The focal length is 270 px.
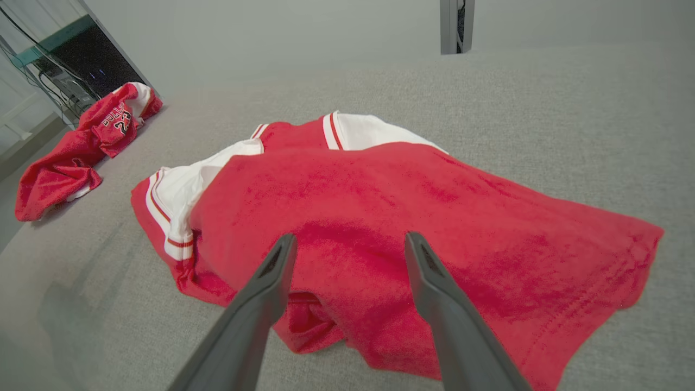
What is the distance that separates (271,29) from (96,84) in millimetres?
1139

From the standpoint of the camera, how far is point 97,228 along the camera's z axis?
0.991 ft

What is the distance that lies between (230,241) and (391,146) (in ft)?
0.398

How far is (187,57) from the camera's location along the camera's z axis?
2.592 feet

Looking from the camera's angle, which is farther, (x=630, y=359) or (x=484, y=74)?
(x=484, y=74)

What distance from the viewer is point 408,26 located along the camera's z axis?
0.575 m

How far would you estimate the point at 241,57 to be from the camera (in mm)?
744

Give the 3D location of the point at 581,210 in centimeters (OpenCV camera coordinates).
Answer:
(13.8, 1.0, 15.6)

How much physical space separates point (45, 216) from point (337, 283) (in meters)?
0.489

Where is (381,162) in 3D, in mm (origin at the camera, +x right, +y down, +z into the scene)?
(22, -20, 171)

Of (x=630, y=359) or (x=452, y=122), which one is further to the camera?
(x=452, y=122)

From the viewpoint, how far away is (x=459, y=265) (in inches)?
5.19

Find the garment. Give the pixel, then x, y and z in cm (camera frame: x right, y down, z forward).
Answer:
[406, 189], at (3.5, -0.3, 16.0)

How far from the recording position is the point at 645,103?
21.4 cm

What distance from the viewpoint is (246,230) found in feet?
0.485

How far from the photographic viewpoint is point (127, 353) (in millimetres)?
201

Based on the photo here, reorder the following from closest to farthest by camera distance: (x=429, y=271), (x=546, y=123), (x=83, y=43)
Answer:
(x=429, y=271) < (x=546, y=123) < (x=83, y=43)

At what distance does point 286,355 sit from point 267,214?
0.093 m
